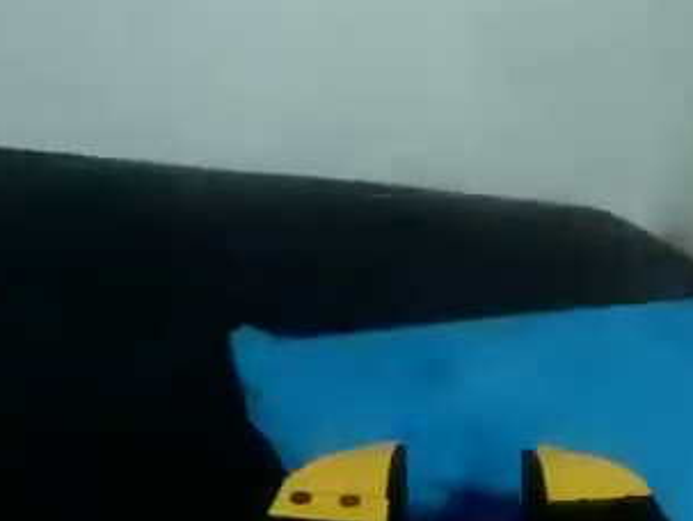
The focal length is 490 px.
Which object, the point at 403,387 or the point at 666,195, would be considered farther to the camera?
the point at 666,195

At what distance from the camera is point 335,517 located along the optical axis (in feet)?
0.27

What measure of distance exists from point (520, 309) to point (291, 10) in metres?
0.34

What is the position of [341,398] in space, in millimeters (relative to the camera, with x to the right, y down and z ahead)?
(-4, 57, 195)

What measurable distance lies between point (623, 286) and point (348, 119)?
0.32 metres

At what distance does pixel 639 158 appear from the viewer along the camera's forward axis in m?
0.65

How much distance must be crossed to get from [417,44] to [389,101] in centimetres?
6.8

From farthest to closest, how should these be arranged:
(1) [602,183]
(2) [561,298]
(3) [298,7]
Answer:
1. (1) [602,183]
2. (3) [298,7]
3. (2) [561,298]

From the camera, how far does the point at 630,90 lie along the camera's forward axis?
58.3 cm

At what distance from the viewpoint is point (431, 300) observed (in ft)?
0.96

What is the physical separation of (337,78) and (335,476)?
17.00 inches

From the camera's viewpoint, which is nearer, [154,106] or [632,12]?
[154,106]

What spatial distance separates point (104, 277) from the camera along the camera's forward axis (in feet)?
0.79

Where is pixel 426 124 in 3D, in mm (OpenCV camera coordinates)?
(86, -152, 521)

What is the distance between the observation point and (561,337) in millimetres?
263

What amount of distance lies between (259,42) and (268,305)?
0.28 metres

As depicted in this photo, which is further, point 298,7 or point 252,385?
point 298,7

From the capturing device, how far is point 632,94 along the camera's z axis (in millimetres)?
587

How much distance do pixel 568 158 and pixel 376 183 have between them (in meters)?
0.30

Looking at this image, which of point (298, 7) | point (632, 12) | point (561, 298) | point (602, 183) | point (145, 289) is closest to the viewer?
point (145, 289)

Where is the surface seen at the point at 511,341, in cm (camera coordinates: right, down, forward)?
(8.9, 4.6, 25.2)

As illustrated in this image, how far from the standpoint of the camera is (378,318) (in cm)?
26.1

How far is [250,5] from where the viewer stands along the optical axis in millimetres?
402
